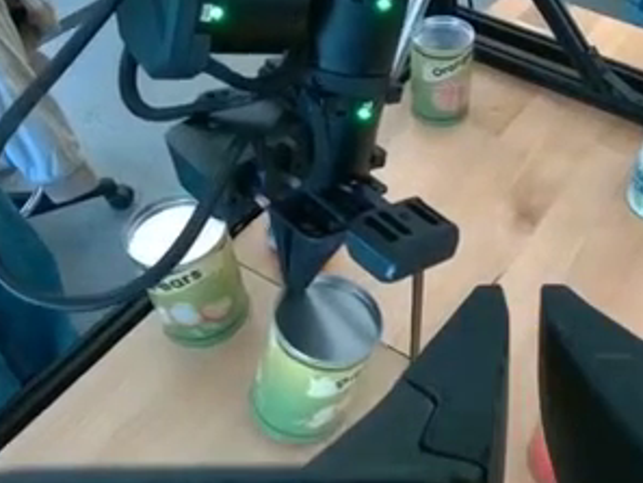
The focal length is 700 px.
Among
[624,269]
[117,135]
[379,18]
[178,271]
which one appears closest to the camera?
[379,18]

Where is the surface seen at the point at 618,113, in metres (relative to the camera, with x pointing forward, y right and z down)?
(0.755, 0.339, -0.146)

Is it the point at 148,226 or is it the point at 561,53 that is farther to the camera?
the point at 561,53

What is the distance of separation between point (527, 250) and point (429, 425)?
60.7 centimetres

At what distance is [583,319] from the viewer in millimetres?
89

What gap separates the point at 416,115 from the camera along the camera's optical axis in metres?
0.78

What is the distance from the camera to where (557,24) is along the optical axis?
0.73 m

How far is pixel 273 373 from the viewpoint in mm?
461

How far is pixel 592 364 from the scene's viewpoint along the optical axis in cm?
7.8

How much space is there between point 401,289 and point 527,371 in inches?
5.25

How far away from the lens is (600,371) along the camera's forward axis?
7.6cm

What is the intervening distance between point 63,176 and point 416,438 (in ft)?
5.67

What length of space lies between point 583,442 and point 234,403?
1.515 ft

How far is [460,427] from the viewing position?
0.06m

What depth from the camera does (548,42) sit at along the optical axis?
0.83 metres

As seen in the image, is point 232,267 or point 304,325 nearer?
point 304,325

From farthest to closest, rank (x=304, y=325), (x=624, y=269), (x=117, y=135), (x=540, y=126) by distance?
(x=117, y=135)
(x=540, y=126)
(x=624, y=269)
(x=304, y=325)

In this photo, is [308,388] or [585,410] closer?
[585,410]

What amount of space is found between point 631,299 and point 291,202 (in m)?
0.36

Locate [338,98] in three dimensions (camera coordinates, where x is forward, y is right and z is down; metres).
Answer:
(0.352, 0.009, -0.072)

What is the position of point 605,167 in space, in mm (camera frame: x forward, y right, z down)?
(703, 300, -78)

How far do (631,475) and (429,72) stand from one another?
0.69 meters

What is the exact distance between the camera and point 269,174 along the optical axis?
1.173 feet
